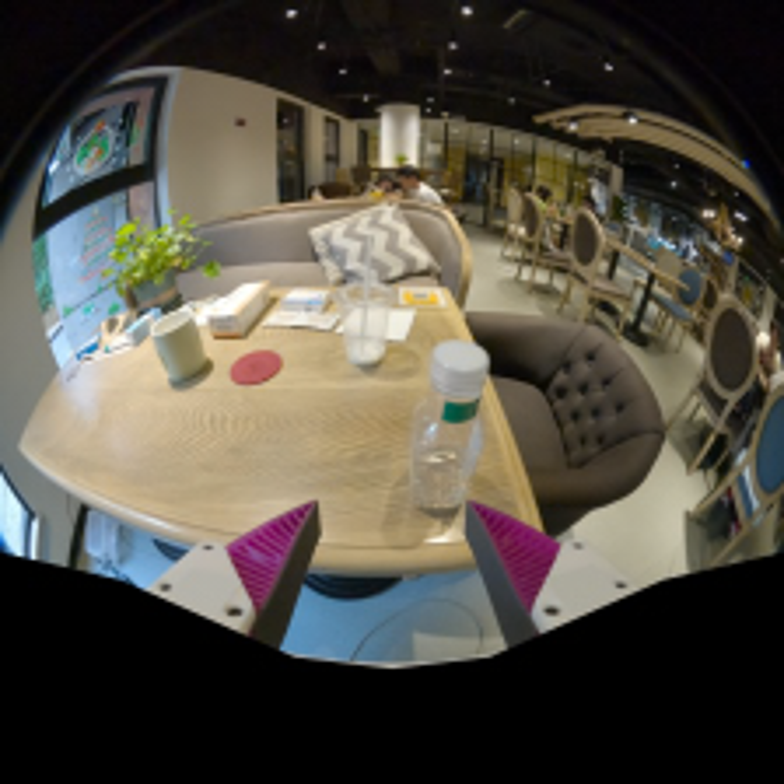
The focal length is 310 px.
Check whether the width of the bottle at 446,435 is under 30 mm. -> No.
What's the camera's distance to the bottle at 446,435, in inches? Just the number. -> 9.0
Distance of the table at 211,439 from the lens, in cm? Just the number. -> 34.0
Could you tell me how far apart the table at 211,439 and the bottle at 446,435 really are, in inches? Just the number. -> 11.7
